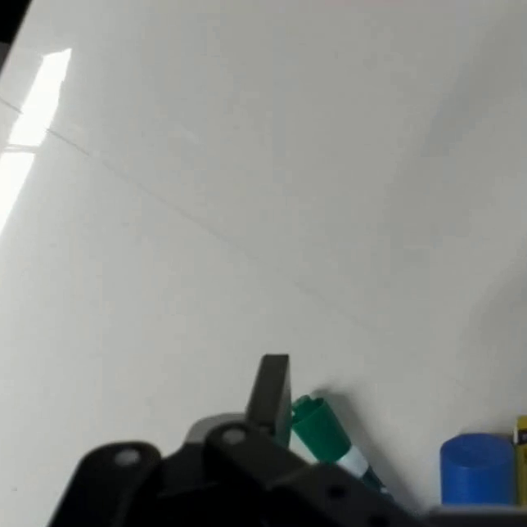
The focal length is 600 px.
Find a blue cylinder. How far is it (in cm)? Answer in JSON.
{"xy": [479, 470], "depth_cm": 22.5}
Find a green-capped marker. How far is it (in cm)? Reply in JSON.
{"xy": [322, 429], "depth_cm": 24.1}
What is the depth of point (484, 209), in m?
0.226
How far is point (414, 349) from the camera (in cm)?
24.3
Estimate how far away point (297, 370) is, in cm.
25.0
